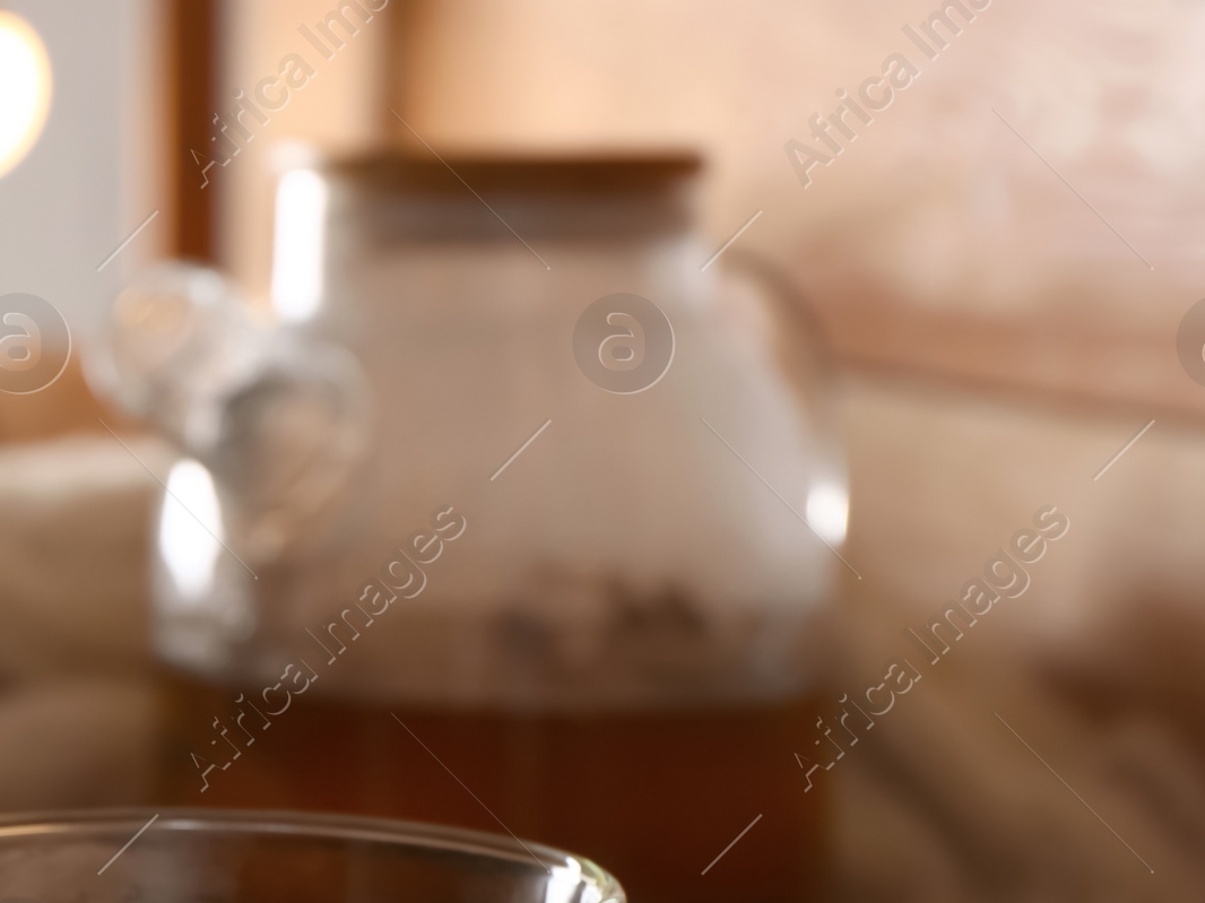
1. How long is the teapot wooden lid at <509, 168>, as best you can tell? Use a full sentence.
The overall length of the teapot wooden lid at <509, 168> works out to 0.068 meters.
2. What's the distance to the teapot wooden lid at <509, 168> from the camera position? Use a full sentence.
From the lens, the teapot wooden lid at <509, 168> is about 0.695 meters away.
